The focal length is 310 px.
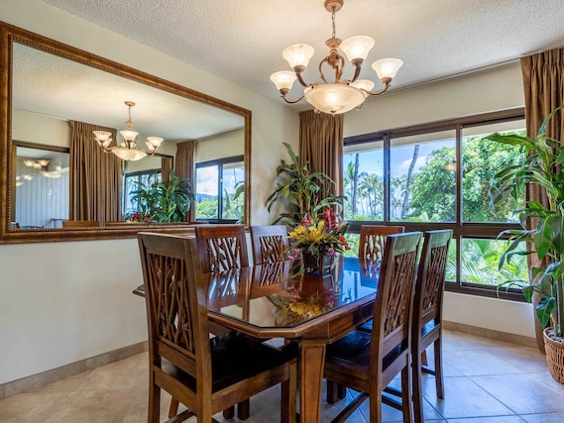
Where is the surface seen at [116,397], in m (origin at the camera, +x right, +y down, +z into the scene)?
(-1.06, 1.19, 1.99)

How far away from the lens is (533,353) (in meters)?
2.68

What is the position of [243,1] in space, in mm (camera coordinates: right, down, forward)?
(-256, -1391, 2063)

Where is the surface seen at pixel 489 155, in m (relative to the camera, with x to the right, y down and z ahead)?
(2.10, -0.57, 3.18)

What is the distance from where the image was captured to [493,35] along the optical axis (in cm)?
247

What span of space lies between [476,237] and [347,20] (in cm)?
245

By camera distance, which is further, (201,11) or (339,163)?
(339,163)

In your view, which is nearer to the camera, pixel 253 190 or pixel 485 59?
pixel 485 59

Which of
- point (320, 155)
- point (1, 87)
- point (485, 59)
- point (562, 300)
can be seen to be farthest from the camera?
point (320, 155)

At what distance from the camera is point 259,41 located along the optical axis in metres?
2.55

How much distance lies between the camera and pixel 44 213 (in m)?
2.14

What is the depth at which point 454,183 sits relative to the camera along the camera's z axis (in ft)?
11.0

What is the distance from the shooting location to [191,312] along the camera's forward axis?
44.8 inches

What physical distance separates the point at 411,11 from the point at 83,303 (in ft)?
10.4

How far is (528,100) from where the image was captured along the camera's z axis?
9.06 ft

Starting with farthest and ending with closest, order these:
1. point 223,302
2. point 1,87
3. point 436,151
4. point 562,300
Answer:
point 436,151, point 562,300, point 1,87, point 223,302

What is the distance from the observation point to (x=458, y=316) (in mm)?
3226

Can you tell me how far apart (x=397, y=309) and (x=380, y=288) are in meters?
0.26

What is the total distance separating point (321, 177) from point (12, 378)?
341 centimetres

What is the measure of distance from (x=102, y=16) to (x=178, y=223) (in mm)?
1738

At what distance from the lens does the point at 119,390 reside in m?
2.07

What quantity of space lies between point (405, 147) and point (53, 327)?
3767mm

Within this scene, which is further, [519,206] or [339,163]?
[339,163]
